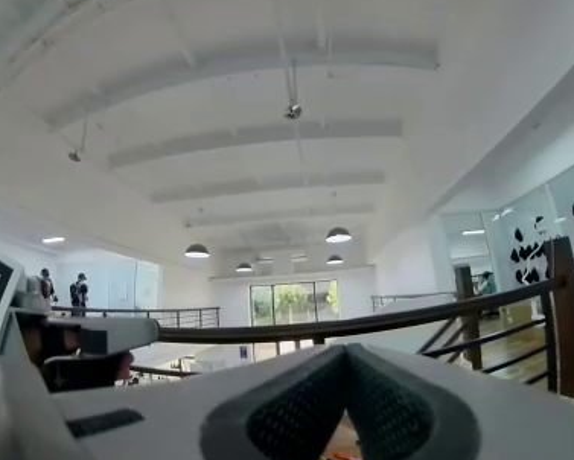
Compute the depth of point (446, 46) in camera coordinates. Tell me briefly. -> Looks like 1.79m.
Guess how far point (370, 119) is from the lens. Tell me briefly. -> Roughly 3.30m.
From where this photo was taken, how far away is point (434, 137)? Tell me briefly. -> 2.44m, roughly.
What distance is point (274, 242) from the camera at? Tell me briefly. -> Depth: 6.80m.
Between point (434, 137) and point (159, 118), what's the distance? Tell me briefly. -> It comes to 3.92m.
